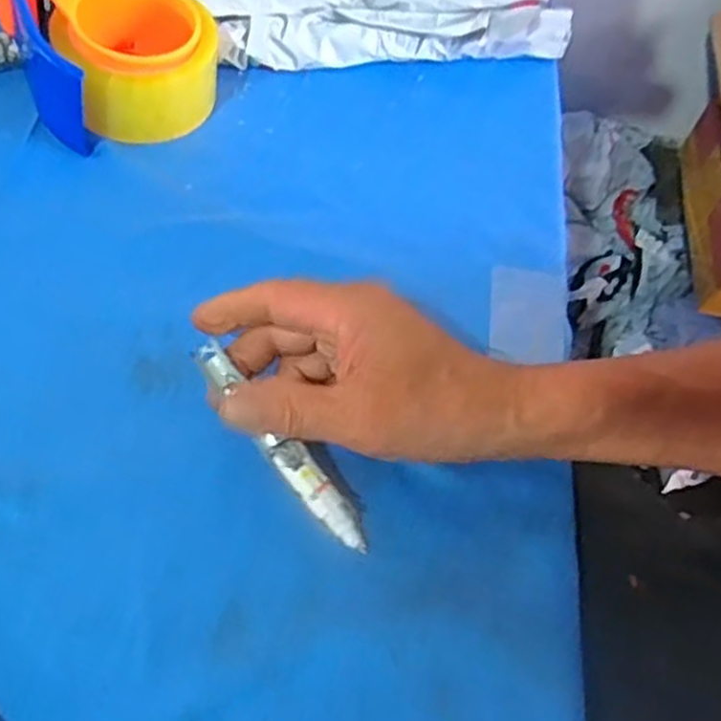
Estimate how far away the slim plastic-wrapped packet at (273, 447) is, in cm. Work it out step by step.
Edges: (198, 347), (365, 550)
Physical size ≈ 12.5 cm
Apparent size = √((365 - 198)² + (550 - 347)²) = 263 px
Focal length ≈ 740 px
Distance from the camera = focal length · physical size / apparent size = 740 · 12.5 / 263 = 35.2 cm
